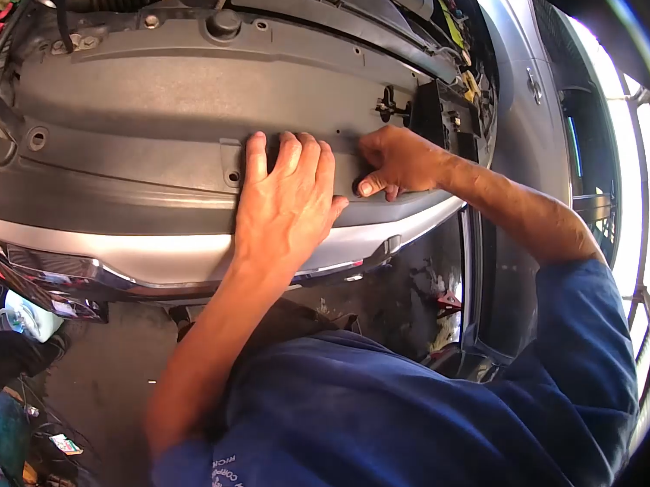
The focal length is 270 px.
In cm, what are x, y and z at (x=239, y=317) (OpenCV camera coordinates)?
(-7.6, 6.7, 22.2)

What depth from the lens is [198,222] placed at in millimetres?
216

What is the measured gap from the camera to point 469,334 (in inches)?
72.19

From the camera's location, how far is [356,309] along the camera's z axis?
70.32 inches

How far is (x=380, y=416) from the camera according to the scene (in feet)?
0.548

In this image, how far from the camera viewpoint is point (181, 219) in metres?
0.203

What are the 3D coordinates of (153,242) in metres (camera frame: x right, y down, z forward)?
(-0.148, -0.001, 0.195)

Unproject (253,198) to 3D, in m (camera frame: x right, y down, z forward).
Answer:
(-0.061, -0.038, 0.218)

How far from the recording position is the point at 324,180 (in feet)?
0.791

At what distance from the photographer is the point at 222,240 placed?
0.796 feet

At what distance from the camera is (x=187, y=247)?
22.0 cm

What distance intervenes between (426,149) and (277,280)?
20.5cm

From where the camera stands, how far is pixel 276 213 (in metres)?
0.225

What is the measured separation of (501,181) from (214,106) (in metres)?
0.301

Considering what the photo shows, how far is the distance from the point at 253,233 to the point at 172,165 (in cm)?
9.3
